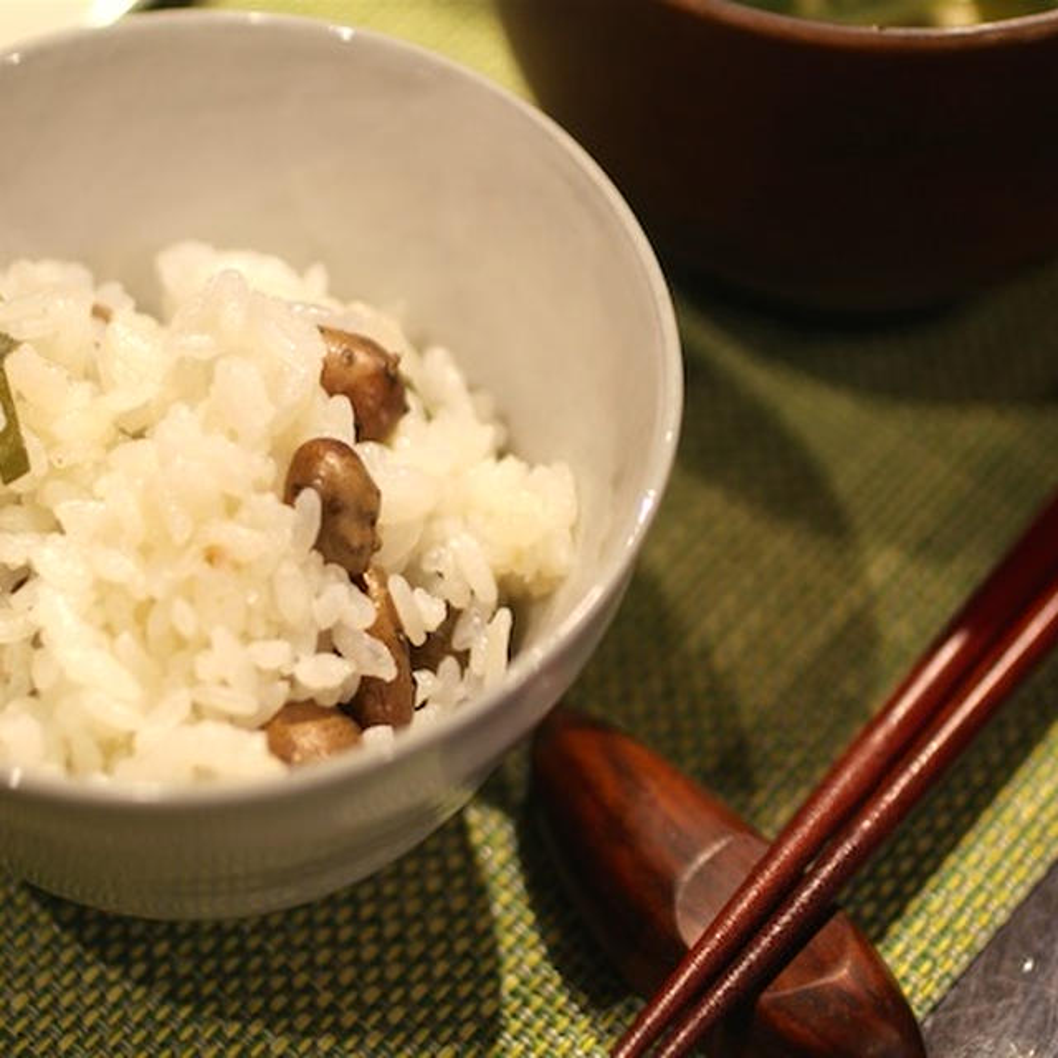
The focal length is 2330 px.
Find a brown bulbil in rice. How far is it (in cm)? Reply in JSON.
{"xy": [386, 690], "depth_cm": 24.3}
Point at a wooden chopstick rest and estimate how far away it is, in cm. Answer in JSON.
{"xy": [685, 881], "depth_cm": 25.7}
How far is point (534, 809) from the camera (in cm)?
27.5
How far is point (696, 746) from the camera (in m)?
0.287
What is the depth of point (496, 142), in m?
0.272
